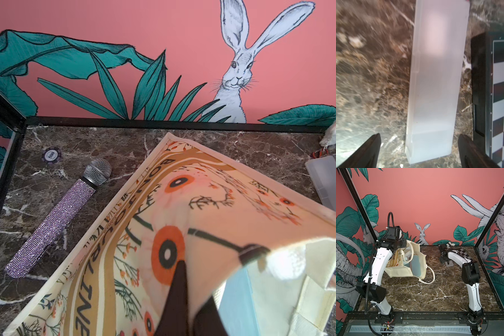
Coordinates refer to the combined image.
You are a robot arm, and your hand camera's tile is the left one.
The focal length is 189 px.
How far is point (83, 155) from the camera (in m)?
0.450
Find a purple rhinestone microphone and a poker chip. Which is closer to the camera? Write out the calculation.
Purple rhinestone microphone: at (58, 217), depth ≈ 36.2 cm
Poker chip: at (51, 156), depth ≈ 43.8 cm
Comparison: 36.2 < 43.8
Closer: purple rhinestone microphone
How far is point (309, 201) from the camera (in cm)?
11.7
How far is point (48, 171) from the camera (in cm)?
42.6
